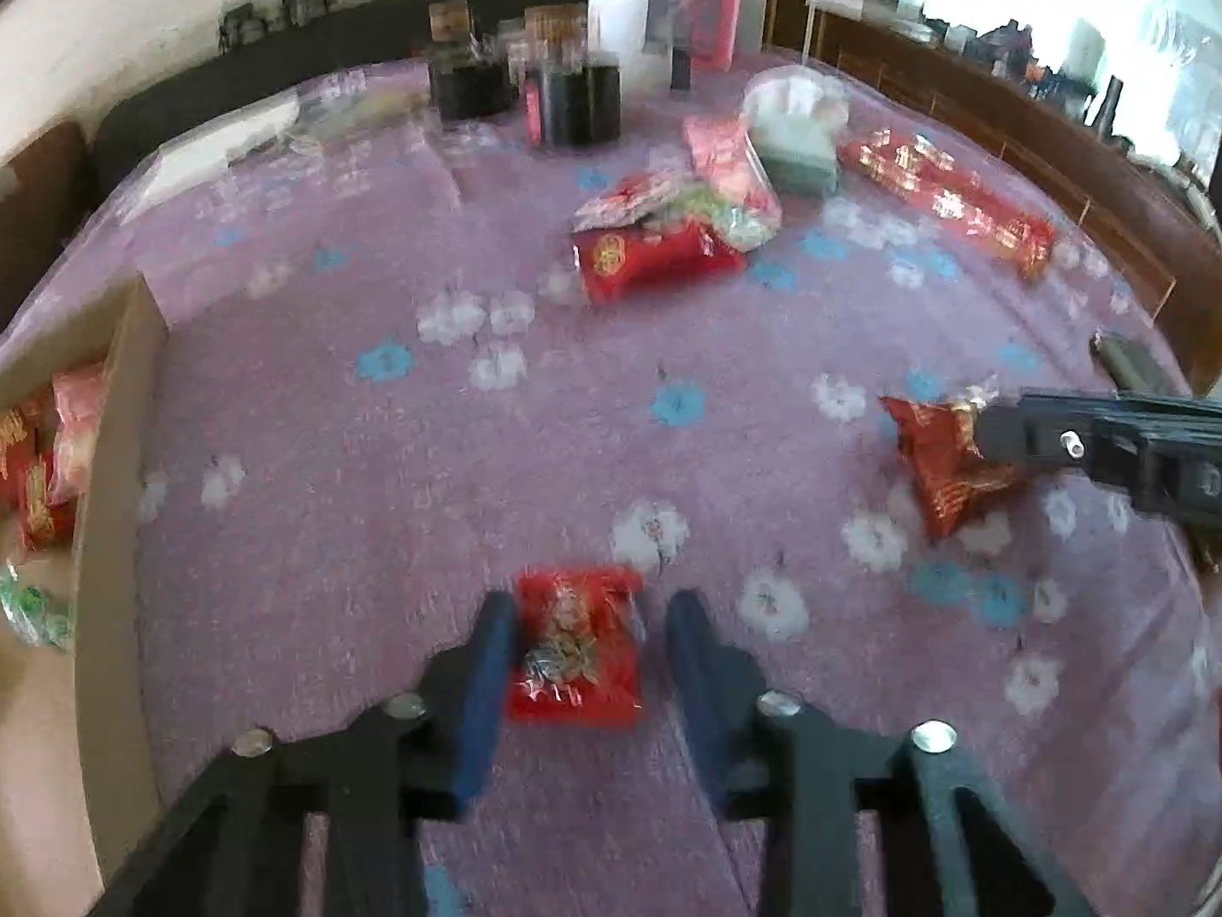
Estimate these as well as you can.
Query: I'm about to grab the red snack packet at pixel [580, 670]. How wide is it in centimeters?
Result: 2.4
